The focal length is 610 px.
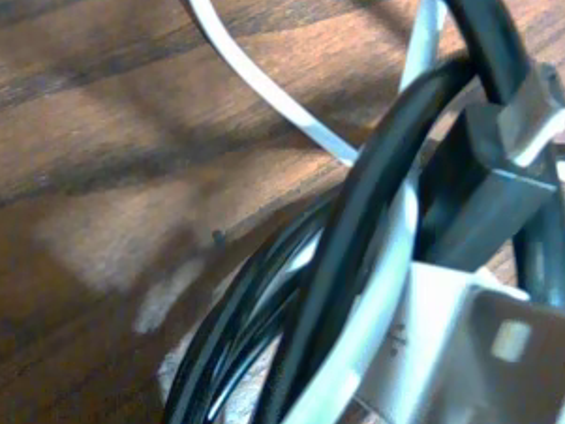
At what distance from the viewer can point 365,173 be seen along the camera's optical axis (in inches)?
3.21

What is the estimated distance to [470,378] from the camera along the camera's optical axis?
0.071 m

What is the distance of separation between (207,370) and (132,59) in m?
0.050

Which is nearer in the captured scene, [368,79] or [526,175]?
[526,175]

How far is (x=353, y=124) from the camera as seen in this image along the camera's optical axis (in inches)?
4.71

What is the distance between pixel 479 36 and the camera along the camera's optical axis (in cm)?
8.6

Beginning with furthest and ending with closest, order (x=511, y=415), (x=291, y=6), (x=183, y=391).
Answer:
(x=291, y=6)
(x=183, y=391)
(x=511, y=415)

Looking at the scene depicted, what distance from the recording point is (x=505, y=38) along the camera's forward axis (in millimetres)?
86

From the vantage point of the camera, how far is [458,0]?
8.7 centimetres

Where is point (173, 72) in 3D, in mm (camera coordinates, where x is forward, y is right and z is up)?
(100, -18, 23)

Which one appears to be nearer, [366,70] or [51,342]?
[51,342]

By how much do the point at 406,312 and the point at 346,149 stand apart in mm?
46

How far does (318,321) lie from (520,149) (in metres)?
0.032

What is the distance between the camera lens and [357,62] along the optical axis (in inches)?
4.70

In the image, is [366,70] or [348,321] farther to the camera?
[366,70]

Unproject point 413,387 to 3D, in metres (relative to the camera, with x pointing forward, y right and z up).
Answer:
(0.076, 0.015, -0.021)

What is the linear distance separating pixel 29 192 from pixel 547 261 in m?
0.075

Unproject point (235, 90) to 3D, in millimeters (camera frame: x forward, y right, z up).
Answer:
(106, -8, 21)

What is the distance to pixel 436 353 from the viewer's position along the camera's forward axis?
75 mm

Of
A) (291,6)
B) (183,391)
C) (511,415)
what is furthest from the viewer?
(291,6)

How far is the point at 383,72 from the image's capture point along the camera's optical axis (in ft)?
0.403
